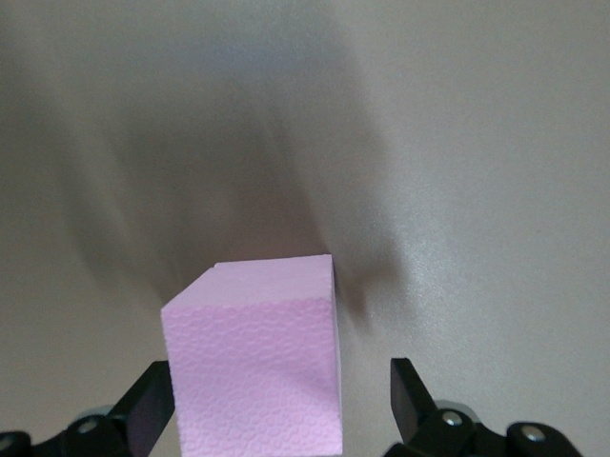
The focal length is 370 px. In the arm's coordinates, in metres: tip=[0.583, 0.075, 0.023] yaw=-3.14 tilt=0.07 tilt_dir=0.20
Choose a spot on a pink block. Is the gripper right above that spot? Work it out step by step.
Pink block: at (256, 358)
Spot straight below the gripper: (283, 364)
Gap right in the picture: about -0.004 m
Gap up in the picture: about 0.020 m
Picture right, in the arm's axes = (cos(yaw), sin(yaw)) = (cos(-3.14), sin(-3.14)) = (-1.000, -0.002)
Picture up, in the arm's axes = (-sin(yaw), cos(yaw)) = (0.002, -1.000)
Move = gap right * picture right + gap up * picture up = -0.004 * (-1.000, -0.002) + 0.020 * (0.002, -1.000) = (0.004, -0.020) m
New position = tip + move = (0.583, 0.075) + (0.004, -0.020) = (0.587, 0.055) m
Length of the move = sqrt(0.004^2 + (-0.020)^2) = 0.02040 m
Lined up (within 0.02 m)? 0.02040 >= 0.02, so no
